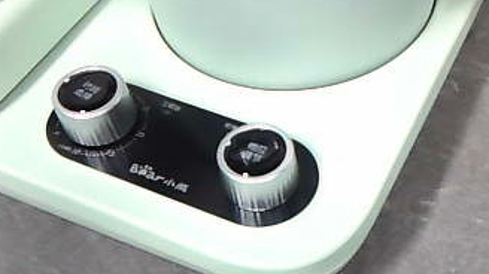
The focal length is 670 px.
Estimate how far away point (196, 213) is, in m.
0.286
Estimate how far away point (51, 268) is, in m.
0.339
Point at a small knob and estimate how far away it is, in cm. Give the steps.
Location: (96, 107)
Edge pixels: (76, 70), (112, 142)
Apparent span = √((112 - 76)² + (142 - 70)²) = 80 px
Actual span ≈ 3.7 cm
Depth = focal length × actual span / apparent span = 670 × 3.7 / 80 = 31.0 cm
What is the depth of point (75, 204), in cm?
29.7
